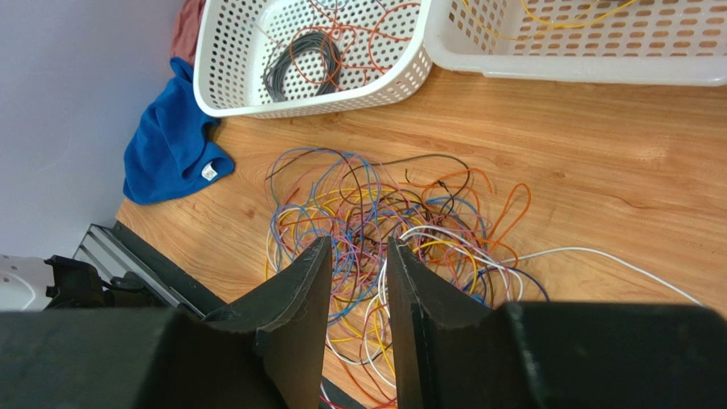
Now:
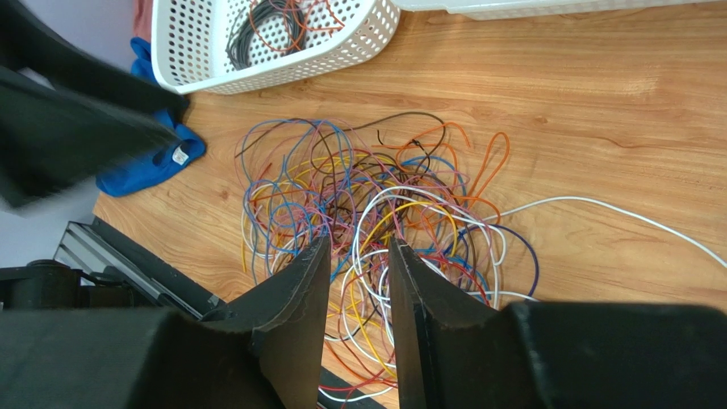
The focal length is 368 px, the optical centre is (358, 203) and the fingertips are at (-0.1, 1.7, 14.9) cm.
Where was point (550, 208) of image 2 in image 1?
[564, 256]
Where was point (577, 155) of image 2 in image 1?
[592, 210]
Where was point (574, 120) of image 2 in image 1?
[590, 177]
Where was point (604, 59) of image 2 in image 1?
[620, 125]
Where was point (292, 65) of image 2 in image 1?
[329, 102]
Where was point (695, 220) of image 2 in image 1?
[697, 280]
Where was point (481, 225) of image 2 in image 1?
[500, 267]
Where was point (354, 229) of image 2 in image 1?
[379, 260]
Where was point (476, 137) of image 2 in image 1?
[498, 184]
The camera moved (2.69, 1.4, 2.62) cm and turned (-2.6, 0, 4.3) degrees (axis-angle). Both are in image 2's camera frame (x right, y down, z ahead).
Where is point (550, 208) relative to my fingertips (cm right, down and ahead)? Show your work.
Same point in image 1: (564, 256)
Lens distortion: small
With the camera's turn undone = (564, 256) rotated by (2.6, 0, -4.3) degrees = (566, 224)
Shift in x = 566 − 550 = 16 px
Pixels from centre = 566 − 358 = 208 px
Depth = (focal length × move right − pixels from centre × move ahead) / shift = (368 × 2.69 − 208 × 2.62) / 16 = (989.92 − 544.96) / 16 = 444.96 / 16 = 27.8 cm
Right of the camera = (x − centre x) × depth / focal length = (550 − 358) × 27.8 / 368 = 14.5 cm
Down from the camera = (y − centre y) × depth / focal length = (208 − 203) × 27.8 / 368 = 0.4 cm
From the fingertips = (right, down, depth) − fingertips = (14.5, 0.4, 27.8) − (-0.1, 1.7, 14.9) = (14.6, -1.3, 12.9) cm
Between the fingers? no
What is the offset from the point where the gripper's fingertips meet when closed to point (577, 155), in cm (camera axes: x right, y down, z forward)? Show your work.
Same point in image 1: (592, 210)
Lens distortion: small
With the camera's turn undone = (592, 210) rotated by (2.6, 0, -4.3) degrees = (592, 176)
Shift in y = 176 − 155 = 21 px
Pixels from centre = 176 − 203 = -27 px
Depth = (focal length × move down − pixels from centre × move ahead) / shift = (368 × 1.4 − (-27) × 2.62) / 21 = (515.2 − (-70.74)) / 21 = 585.94 / 21 = 27.9 cm
Right of the camera ≈ 16.8 cm
Down from the camera ≈ -3.7 cm
From the fingertips = (right, down, depth) − fingertips = (16.8, -3.7, 27.9) − (-0.1, 1.7, 14.9) = (16.9, -5.4, 13.0) cm
Between the fingers? no
